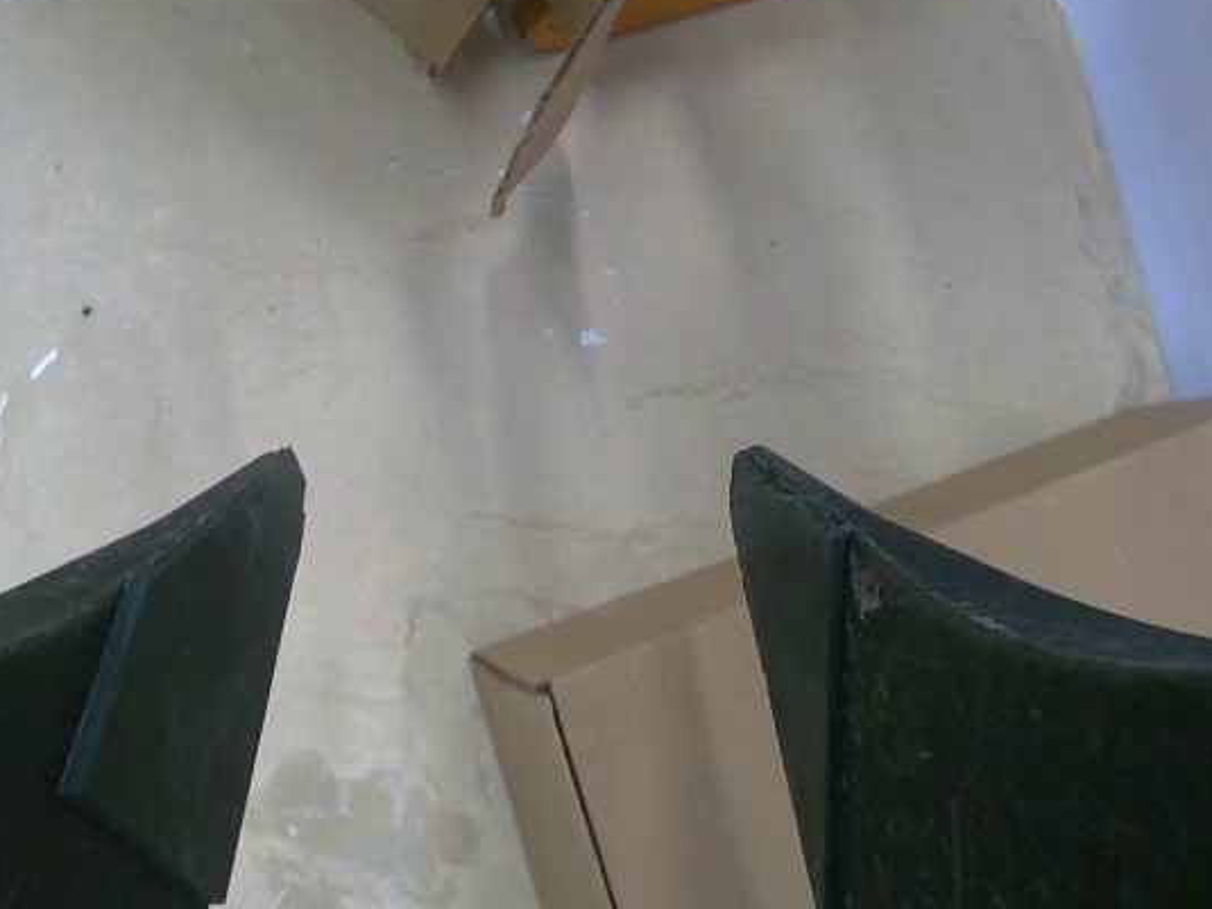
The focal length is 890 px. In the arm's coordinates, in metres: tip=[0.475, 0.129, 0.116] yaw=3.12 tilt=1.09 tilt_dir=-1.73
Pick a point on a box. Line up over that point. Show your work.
Box: at (626, 710)
Spot straight below the gripper: (412, 498)
Gap right in the picture ≈ 0.038 m
Gap up in the picture ≈ -0.048 m
Picture right, in the arm's axes = (cos(yaw), sin(yaw)) = (cos(3.12), sin(3.12)) = (-1.000, 0.022)
Picture up, in the arm's axes = (-sin(yaw), cos(yaw)) = (-0.022, -1.000)
Move = gap right × picture right + gap up × picture up = 0.038 × (-1.000, 0.022) + (-0.048) × (-0.022, -1.000) = (-0.037, 0.049) m
New position = tip + move = (0.475, 0.129) + (-0.037, 0.049) = (0.438, 0.178) m
Length of the move = √((-0.037)² + 0.049²) = 0.061 m
Already lined up (within 0.02 m)? 0.061 ≥ 0.02, so no
